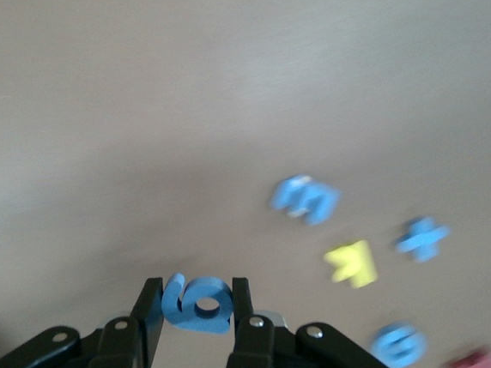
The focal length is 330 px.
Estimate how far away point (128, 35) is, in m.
0.219
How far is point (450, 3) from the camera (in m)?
0.217
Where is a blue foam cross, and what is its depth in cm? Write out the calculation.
Position in the image: (423, 237)
Opposite edges: (413, 257), (433, 220)
Apparent size = sqrt((433 - 413)^2 + (257 - 220)^2) = 42 px
Physical size: about 3.1 cm
Distance = focal length * physical size / apparent size = 330 * 3.1 / 42 = 24.4 cm
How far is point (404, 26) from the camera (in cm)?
21.9
